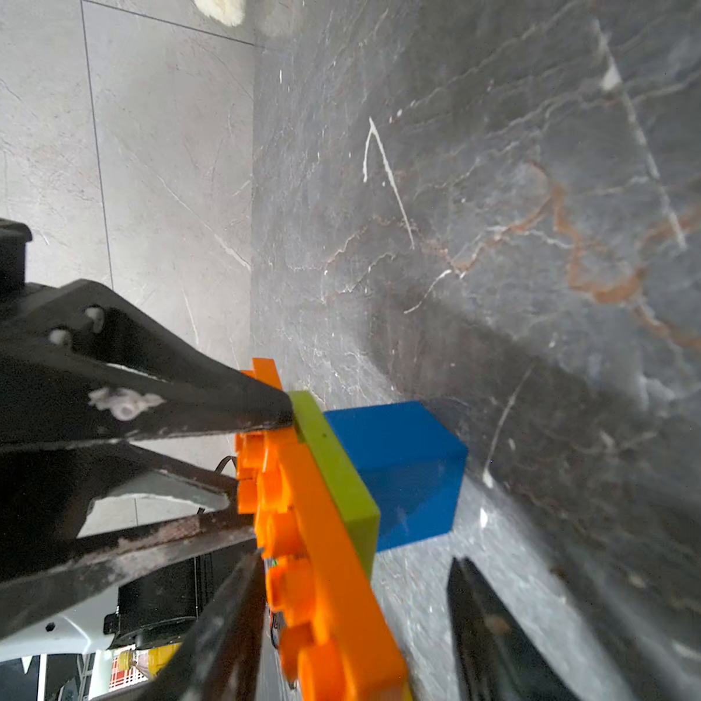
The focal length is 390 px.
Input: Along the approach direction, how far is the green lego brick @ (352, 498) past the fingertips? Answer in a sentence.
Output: Measured along the approach axis, the fingertips are short of the green lego brick @ (352, 498) by 1.1 centimeters.
